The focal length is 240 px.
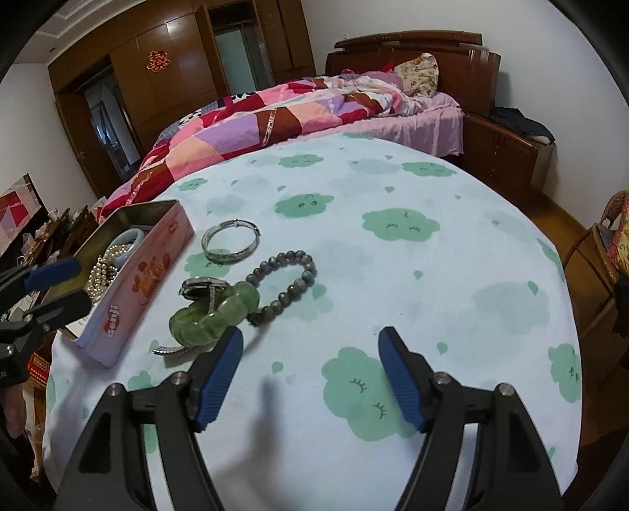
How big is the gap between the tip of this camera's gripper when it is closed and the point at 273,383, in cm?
4.0

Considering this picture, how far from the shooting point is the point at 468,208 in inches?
7.71

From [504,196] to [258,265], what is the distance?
1491mm

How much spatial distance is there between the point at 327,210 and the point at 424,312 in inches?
5.62

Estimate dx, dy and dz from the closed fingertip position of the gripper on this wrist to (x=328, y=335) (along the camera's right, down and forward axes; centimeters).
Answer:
(1.3, 0.6, 2.1)

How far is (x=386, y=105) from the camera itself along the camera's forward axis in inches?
37.87

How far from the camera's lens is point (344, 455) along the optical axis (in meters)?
0.095

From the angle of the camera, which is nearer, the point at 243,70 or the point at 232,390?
the point at 232,390

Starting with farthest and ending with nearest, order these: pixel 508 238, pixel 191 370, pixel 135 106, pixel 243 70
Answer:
1. pixel 243 70
2. pixel 135 106
3. pixel 508 238
4. pixel 191 370

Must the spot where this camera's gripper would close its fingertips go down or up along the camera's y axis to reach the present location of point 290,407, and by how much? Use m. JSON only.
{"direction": "down", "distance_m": 0.043}

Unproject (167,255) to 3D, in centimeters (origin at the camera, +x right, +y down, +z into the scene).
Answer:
(-15.1, -1.4, 23.0)

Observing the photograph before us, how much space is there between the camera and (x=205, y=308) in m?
0.159

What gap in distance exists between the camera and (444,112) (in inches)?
39.33

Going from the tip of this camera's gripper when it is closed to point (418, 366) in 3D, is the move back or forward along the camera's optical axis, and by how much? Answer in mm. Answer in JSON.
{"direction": "back", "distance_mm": 48}

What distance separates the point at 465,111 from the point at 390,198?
4.953 ft

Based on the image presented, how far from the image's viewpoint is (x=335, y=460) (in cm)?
9.3

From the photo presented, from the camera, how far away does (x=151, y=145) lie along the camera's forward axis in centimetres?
241.4

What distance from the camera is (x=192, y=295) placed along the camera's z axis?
0.169 meters

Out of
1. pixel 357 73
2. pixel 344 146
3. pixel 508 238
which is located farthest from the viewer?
pixel 357 73

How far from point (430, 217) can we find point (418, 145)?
43.33 inches

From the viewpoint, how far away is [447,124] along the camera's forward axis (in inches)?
39.36

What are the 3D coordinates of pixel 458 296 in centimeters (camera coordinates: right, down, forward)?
(10.5, 2.0, 14.3)

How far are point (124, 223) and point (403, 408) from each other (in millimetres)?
407

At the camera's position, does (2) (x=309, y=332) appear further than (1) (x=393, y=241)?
No

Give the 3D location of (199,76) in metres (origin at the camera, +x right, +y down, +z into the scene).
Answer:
(-1.371, -2.449, 2.097)

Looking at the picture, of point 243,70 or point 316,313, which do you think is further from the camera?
point 243,70

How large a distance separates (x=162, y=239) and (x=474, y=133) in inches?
61.71
